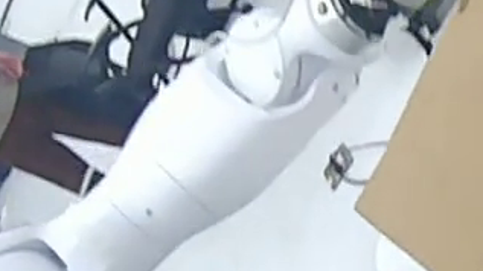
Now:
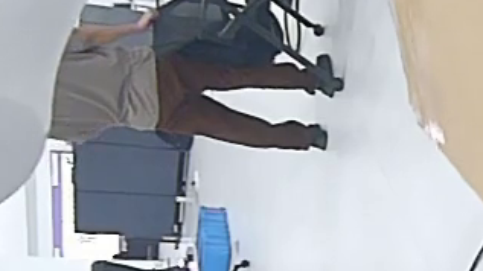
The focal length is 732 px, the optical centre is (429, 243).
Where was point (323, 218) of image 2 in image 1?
out of view
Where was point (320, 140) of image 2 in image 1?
hidden
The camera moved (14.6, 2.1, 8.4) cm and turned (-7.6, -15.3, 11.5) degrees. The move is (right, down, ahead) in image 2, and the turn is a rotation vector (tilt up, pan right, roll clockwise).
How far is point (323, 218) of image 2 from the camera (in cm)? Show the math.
In image 1: out of view, so can't triangulate
Estimated depth ≈ 324.2 cm
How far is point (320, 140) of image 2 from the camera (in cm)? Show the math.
In image 1: hidden, so can't triangulate
Estimated depth ≈ 324.5 cm
